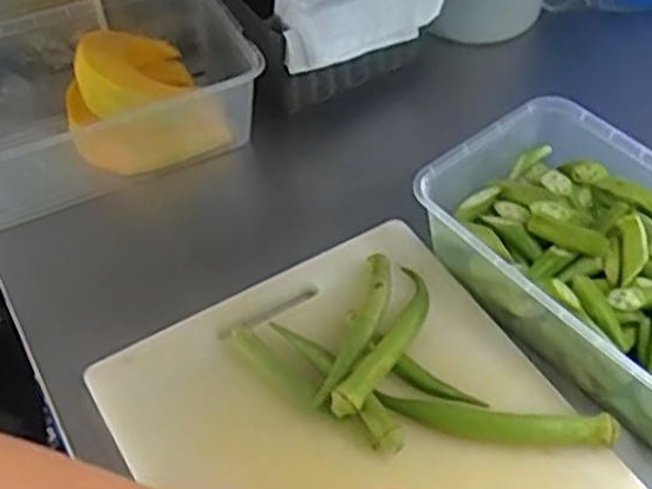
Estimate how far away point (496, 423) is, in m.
0.482
